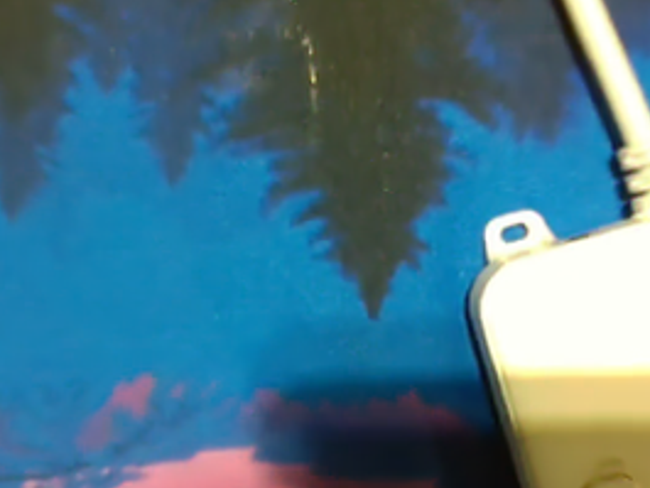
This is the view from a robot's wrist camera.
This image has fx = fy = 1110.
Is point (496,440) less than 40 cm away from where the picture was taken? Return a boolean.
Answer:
true
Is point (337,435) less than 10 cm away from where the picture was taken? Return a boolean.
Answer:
false
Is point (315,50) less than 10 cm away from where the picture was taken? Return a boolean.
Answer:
false
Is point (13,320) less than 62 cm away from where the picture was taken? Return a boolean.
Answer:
true
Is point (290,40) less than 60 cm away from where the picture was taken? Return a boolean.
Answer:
true
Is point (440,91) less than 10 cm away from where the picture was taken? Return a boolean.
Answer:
false
